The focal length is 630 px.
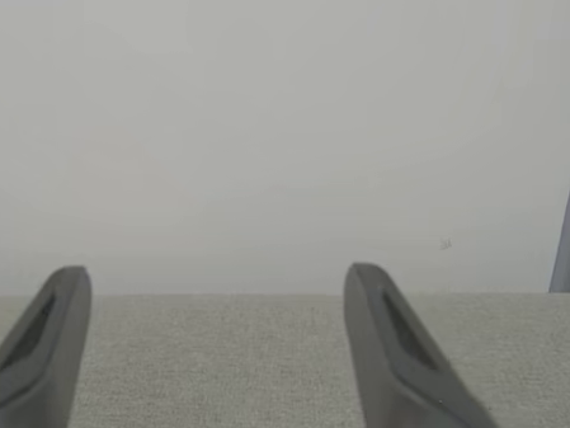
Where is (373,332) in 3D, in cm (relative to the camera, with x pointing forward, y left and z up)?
(9.4, -1.2, -1.7)

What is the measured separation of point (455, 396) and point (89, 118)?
0.53m

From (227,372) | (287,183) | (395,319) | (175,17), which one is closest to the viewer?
(395,319)

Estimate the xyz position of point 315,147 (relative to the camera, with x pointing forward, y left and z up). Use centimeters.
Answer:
(58.4, -2.7, 6.0)

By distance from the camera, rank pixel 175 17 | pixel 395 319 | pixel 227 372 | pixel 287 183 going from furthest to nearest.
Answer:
pixel 287 183
pixel 175 17
pixel 227 372
pixel 395 319

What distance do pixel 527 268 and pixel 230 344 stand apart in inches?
14.07

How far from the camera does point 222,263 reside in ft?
2.07

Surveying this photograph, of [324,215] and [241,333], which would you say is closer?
[241,333]

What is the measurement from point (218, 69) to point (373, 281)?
46.9cm

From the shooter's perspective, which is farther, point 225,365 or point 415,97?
point 415,97

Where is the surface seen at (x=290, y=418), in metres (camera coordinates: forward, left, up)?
(0.358, -0.002, -0.112)

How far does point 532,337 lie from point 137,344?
25.6 centimetres

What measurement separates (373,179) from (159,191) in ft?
0.66

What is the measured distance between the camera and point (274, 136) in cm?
57.7

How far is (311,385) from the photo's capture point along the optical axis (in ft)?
1.25

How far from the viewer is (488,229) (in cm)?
63.2

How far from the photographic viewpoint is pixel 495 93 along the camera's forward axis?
1.886 ft

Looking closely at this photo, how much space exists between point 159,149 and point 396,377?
51.1cm

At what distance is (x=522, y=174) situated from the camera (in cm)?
61.0

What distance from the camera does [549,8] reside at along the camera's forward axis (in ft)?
1.79

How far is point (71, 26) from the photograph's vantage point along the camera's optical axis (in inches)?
20.44

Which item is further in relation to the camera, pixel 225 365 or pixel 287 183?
pixel 287 183

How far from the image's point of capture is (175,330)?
0.43 meters
